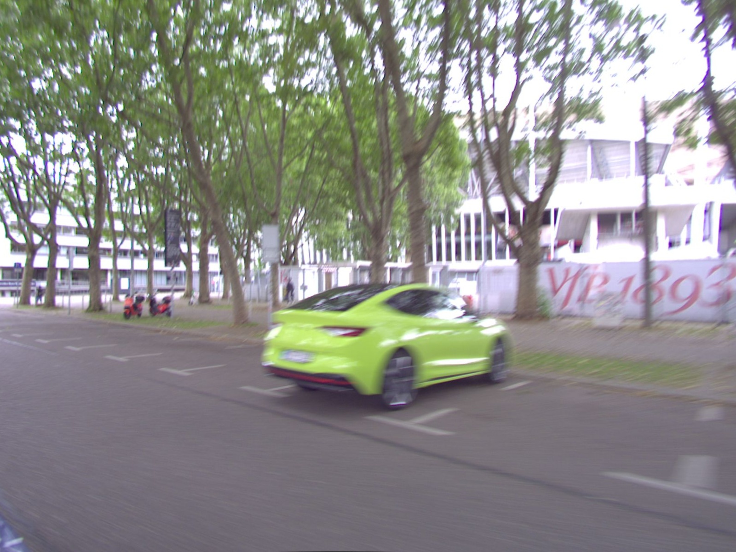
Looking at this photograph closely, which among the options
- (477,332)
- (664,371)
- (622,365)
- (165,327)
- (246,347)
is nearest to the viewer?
(477,332)

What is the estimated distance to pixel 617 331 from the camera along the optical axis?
1480 centimetres

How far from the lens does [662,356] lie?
1049 cm

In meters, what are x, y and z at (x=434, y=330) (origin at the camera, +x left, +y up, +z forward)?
(-0.89, -0.72, 6.30)

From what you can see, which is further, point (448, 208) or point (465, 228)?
point (465, 228)

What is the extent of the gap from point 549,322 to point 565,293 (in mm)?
5779

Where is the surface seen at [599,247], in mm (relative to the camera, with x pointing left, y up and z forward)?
(-29259, 3494, 60290)

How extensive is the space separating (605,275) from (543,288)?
543 cm

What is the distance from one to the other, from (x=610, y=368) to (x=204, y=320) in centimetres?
1741

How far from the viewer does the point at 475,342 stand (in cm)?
708

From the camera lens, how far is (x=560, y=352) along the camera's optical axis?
37.0 ft

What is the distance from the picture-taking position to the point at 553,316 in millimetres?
17336

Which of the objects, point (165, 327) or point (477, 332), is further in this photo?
point (165, 327)

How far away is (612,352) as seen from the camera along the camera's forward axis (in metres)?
11.3

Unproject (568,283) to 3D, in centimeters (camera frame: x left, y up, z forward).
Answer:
(-932, -34, 2210)

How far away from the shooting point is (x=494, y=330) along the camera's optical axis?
25.1ft

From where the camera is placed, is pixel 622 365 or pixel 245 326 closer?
pixel 622 365

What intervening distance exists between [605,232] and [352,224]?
37.1 metres

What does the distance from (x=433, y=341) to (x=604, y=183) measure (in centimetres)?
7068

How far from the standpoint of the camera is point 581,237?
206 ft

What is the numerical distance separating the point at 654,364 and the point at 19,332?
64.3ft

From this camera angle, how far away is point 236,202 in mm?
28221

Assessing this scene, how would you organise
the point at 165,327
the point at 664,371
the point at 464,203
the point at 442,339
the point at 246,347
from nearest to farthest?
1. the point at 442,339
2. the point at 664,371
3. the point at 246,347
4. the point at 165,327
5. the point at 464,203
